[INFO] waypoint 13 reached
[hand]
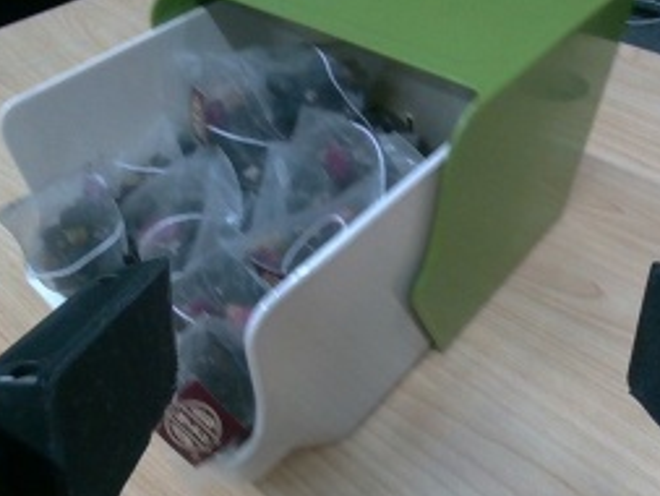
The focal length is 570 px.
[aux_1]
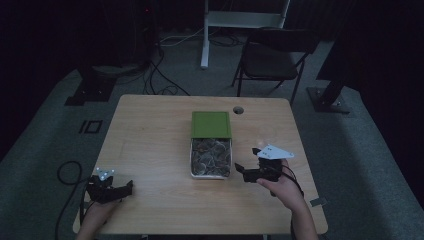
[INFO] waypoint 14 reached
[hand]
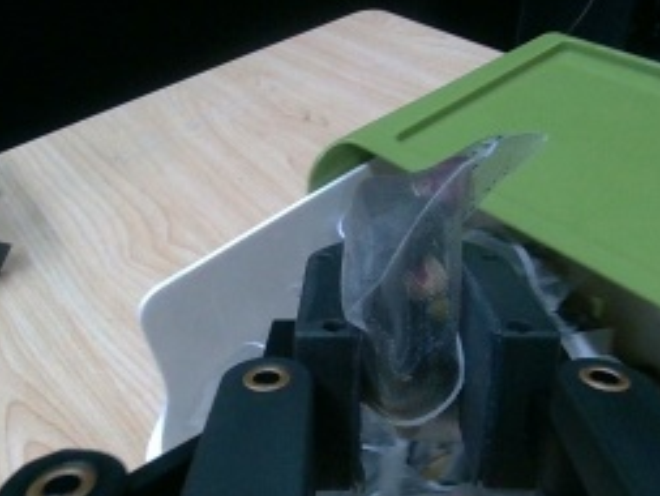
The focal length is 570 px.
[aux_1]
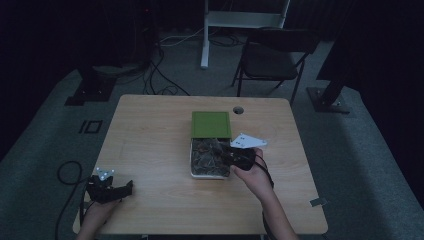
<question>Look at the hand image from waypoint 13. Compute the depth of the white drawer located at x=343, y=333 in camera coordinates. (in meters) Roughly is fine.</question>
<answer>The white drawer located at x=343, y=333 appears at a camera distance of 0.17 m.</answer>
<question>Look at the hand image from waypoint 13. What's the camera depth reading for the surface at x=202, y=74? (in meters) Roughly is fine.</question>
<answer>The camera is separated from the surface at x=202, y=74 by 0.23 m.</answer>
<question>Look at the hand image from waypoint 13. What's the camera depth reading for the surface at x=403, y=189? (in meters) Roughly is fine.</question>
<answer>Seen from the camera, the surface at x=403, y=189 lies at a depth of 0.15 m.</answer>
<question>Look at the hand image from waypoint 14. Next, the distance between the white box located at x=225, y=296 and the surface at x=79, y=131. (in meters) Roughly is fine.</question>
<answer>The Euclidean distance from the white box located at x=225, y=296 to the surface at x=79, y=131 measures 0.36 m.</answer>
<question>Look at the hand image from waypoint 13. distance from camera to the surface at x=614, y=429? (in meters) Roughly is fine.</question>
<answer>Seen from the camera, the surface at x=614, y=429 lies at a depth of 0.22 m.</answer>
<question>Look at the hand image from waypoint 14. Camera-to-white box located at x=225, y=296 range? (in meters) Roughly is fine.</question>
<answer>The photo places the white box located at x=225, y=296 at a depth of 0.19 m.</answer>
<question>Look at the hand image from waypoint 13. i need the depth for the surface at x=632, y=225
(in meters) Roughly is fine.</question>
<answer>The surface at x=632, y=225 lies at roughly 0.30 m from the camera.</answer>
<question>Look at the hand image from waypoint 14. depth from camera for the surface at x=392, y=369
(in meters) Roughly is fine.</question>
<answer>The z-distance from the camera to the surface at x=392, y=369 is 0.09 m.</answer>
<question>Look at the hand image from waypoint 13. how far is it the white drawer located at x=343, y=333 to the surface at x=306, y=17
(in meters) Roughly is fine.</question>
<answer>Measured point to point, the white drawer located at x=343, y=333 and the surface at x=306, y=17 are 0.11 m apart.</answer>
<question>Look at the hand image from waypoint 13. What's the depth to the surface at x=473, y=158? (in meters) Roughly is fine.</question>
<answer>Along the camera's viewing axis, the surface at x=473, y=158 is 0.17 m out.</answer>
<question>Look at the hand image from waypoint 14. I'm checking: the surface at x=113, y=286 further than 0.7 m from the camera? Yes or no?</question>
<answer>no</answer>
